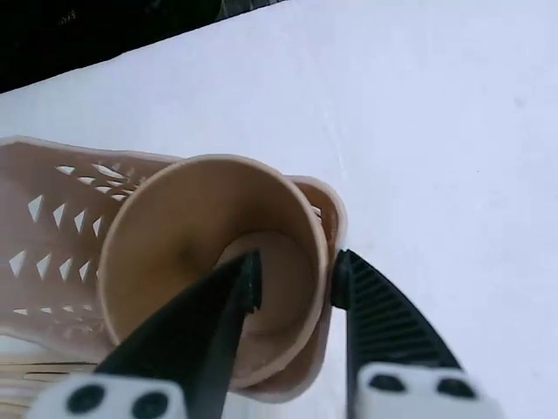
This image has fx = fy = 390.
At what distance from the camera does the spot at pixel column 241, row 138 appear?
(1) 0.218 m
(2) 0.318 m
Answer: 2
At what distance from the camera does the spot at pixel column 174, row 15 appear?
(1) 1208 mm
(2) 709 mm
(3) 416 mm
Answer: 2
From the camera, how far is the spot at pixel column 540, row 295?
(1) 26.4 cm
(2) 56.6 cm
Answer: 1
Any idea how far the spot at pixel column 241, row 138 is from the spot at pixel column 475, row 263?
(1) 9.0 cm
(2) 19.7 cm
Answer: 2
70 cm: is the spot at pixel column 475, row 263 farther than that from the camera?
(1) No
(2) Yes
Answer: 1
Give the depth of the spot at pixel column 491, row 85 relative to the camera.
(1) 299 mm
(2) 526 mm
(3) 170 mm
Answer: 1
